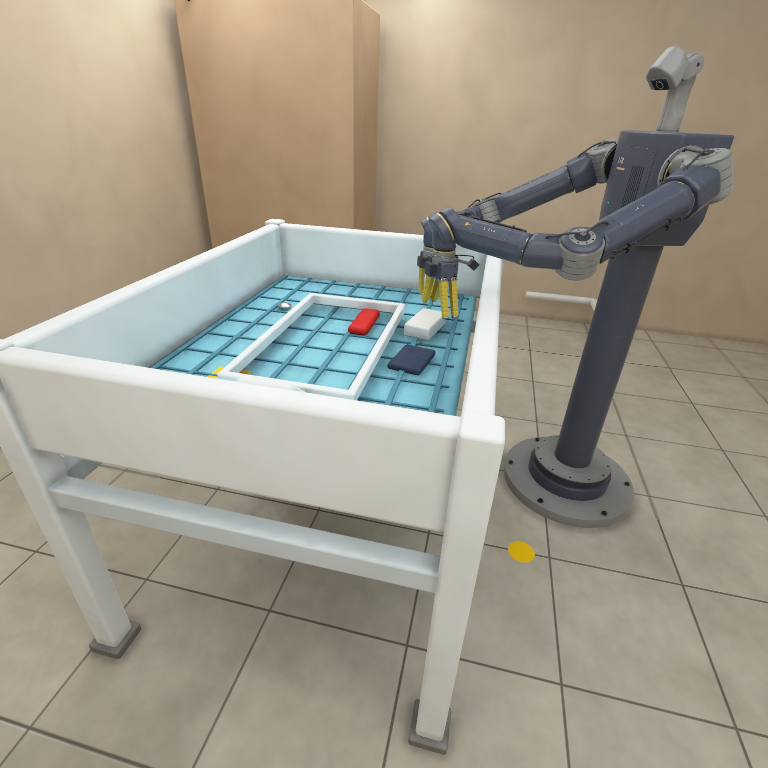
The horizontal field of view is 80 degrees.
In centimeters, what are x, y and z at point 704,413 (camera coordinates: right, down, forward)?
(180.6, 16.6, 257.1)

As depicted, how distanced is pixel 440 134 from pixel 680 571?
9.870ft

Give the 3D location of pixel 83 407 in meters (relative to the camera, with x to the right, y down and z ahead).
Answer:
(-0.572, 0.045, 0.869)

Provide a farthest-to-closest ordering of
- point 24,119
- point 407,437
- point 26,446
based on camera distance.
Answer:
1. point 24,119
2. point 26,446
3. point 407,437

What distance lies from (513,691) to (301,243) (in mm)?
1770

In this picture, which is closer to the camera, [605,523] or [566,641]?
[566,641]

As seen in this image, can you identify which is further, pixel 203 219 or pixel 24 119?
pixel 203 219

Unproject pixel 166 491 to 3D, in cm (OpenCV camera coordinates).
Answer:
(-91.0, 45.0, 191.0)

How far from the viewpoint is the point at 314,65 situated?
2.640m

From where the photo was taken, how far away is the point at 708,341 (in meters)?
3.442

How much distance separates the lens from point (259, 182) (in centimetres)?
304.4

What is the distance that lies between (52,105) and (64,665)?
233.7cm

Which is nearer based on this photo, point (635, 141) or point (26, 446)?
point (26, 446)

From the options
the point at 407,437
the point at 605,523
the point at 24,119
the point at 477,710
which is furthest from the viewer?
the point at 24,119

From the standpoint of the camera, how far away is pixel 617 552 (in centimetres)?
171.5

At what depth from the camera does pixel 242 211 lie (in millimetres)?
3170

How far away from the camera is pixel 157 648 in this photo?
135.5 centimetres

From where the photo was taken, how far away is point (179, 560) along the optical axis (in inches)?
63.80

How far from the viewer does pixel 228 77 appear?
2.776 m

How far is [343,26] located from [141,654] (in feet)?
9.991

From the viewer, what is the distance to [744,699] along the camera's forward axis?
1287mm

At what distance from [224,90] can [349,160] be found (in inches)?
34.47

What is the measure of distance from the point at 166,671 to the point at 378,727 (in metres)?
0.619
